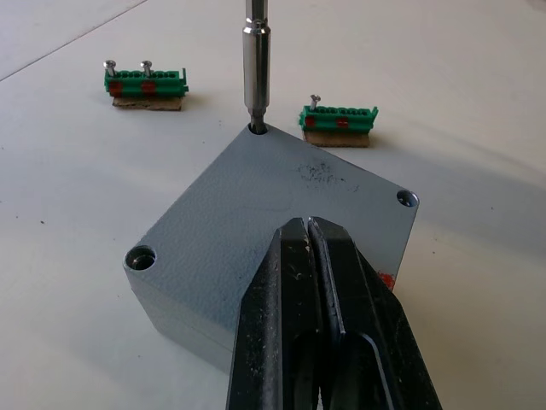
point (x=201, y=326) or the thin grey lid seen at (x=281, y=192) farther away = thin grey lid seen at (x=281, y=192)
deeper object, point (x=182, y=204) vs point (x=19, y=332) = point (x=19, y=332)
estimated depth of point (x=282, y=153) (mm) = 125
point (x=31, y=150) camera distance (mm) = 180
measured depth of point (x=26, y=64) (mm) = 216
distance camera to point (x=107, y=97) (mm) = 211
